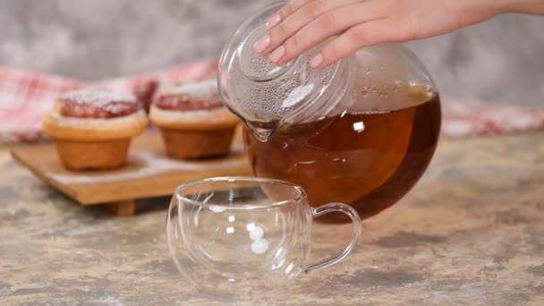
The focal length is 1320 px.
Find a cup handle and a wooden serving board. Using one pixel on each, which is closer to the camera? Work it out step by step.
Cup handle: pixel (353, 240), depth ≈ 78.6 cm
Wooden serving board: pixel (131, 174), depth ≈ 99.4 cm
Comparison: 78.6 < 99.4
Answer: cup handle
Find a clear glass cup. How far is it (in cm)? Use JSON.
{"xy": [245, 233], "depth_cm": 76.9}
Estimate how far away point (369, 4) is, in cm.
83.6
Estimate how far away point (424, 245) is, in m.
0.896
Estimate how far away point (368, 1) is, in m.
0.838
